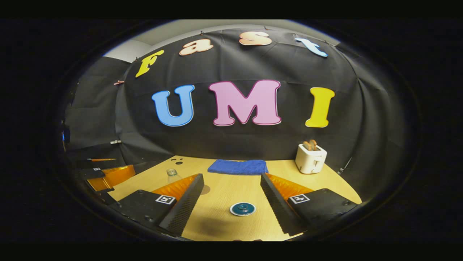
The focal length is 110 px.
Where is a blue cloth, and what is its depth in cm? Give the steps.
Position in the image: (238, 166)
Endpoints: (209, 166), (267, 167)
Size in the image = sqrt((267 - 209)**2 + (167 - 166)**2) = 58 px
True size ~ 36.7 cm
Distance from the camera = focal length * true size / size in the image = 110 * 36.7 / 58 = 69.6 cm
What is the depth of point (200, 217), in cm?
28.4
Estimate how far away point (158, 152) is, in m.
0.752
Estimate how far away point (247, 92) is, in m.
0.510
